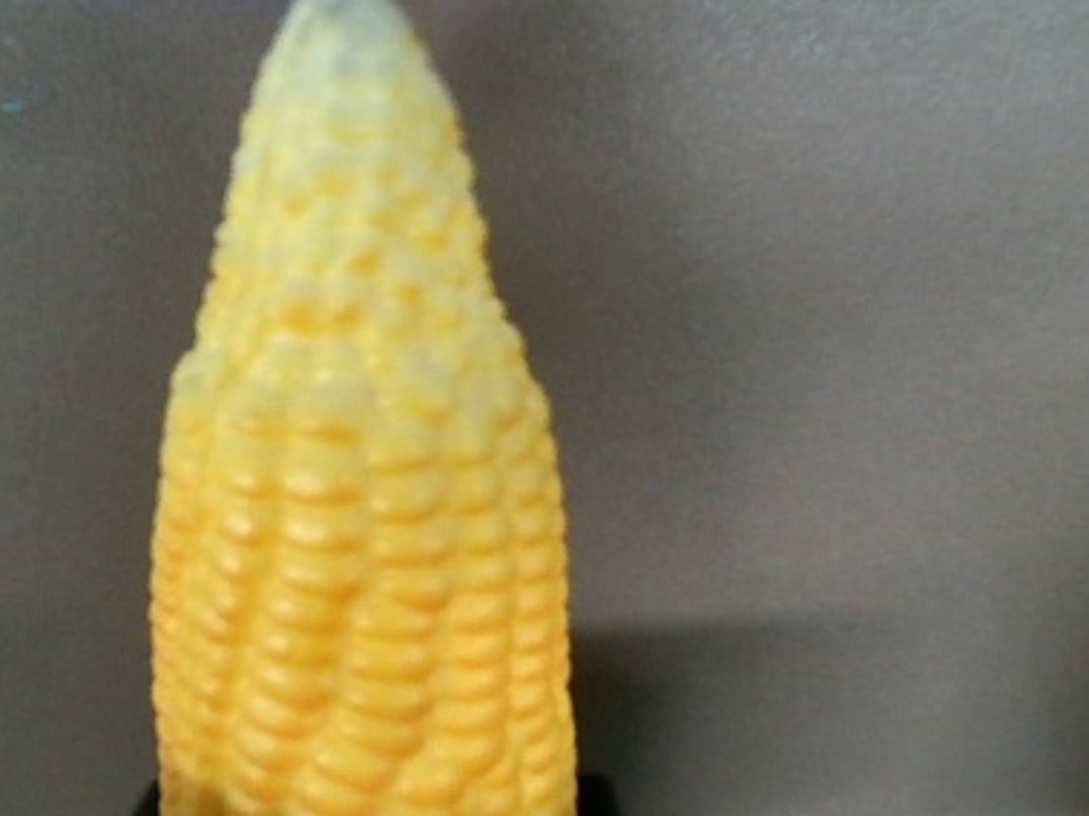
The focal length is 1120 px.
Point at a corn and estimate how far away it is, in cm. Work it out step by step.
Position in the image: (363, 622)
Edge pixels: (153, 544), (561, 544)
Size in pixels = 561 - 153 = 408 px
True size ~ 4.0 cm
Depth = focal length * true size / size in pixels = 1120 * 4.0 / 408 = 11.0 cm
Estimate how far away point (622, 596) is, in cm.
14.3
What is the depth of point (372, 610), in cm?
10.2
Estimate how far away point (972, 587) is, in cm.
14.3
